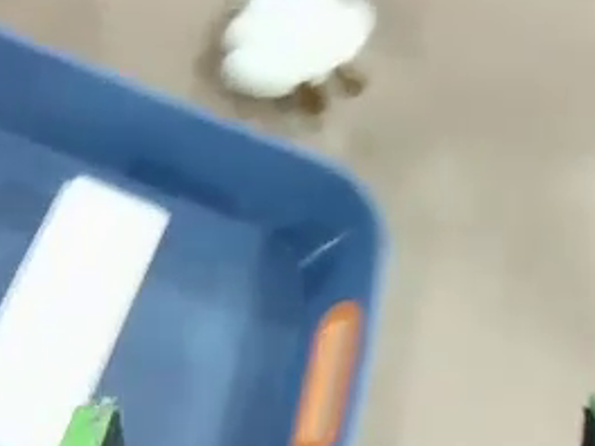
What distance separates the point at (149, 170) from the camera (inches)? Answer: 17.5
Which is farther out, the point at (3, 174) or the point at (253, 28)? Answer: point at (253, 28)
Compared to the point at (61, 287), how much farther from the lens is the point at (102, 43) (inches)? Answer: 5.6
